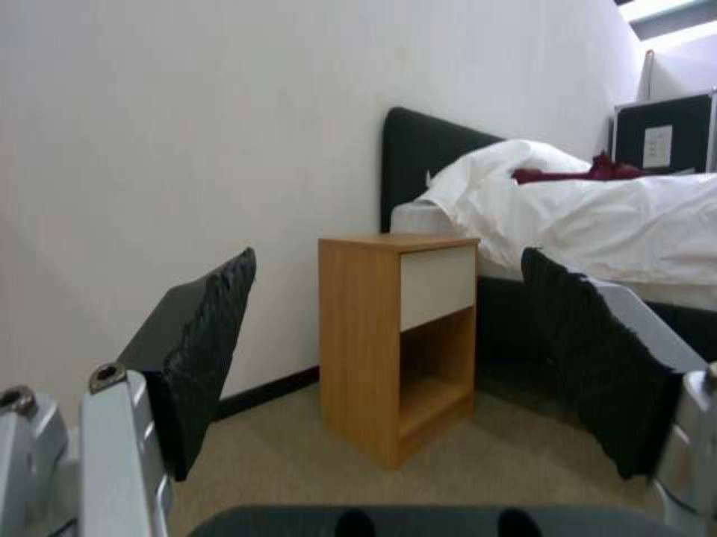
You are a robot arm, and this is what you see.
Is it more than 13 inches from the camera to the surface at (33, 73)? Write 1 for yes and 0 for no. Answer: 1
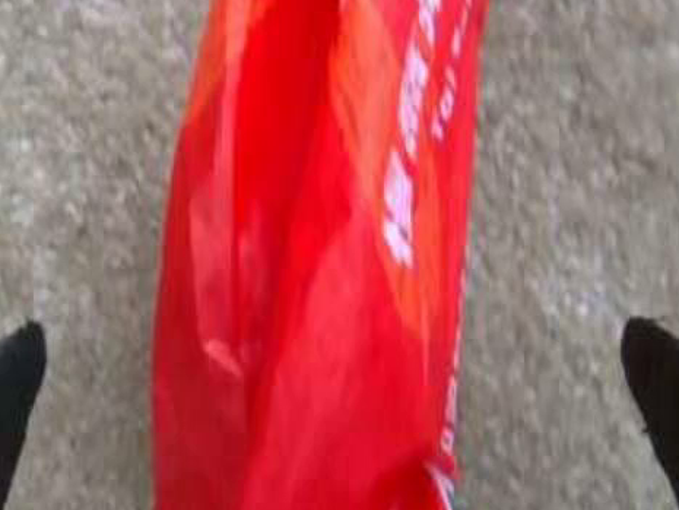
Is it more than 15 inches from the camera to the surface at (485, 164)? Write 1 for yes and 0 for no. Answer: 0
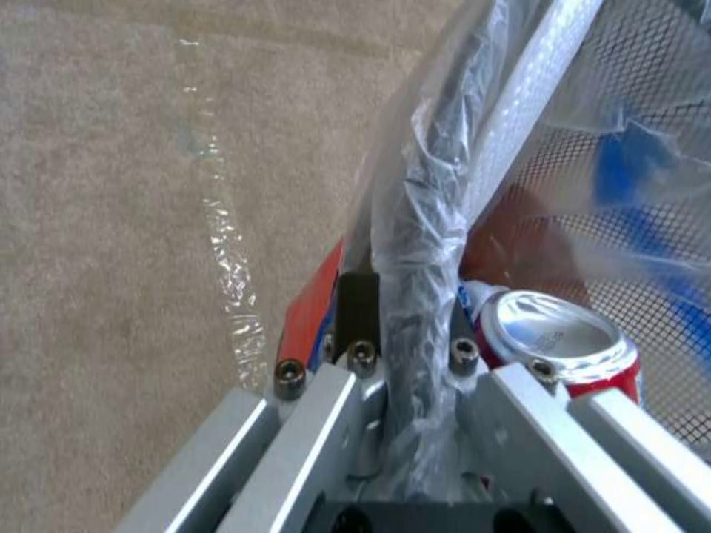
Is it more than 20 inches from the camera to the surface at (341, 138)? Write 1 for yes and 0 for no. Answer: 1
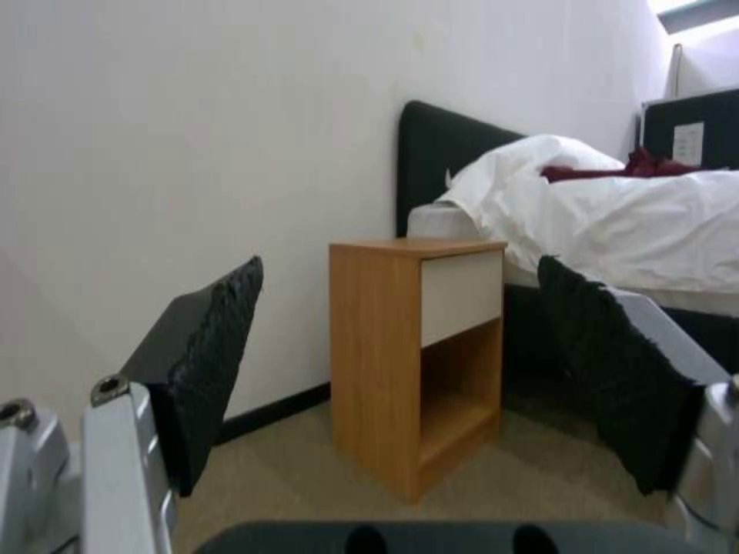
Is it more than 10 inches from the camera to the surface at (85, 138)? Write 1 for yes and 0 for no. Answer: 1
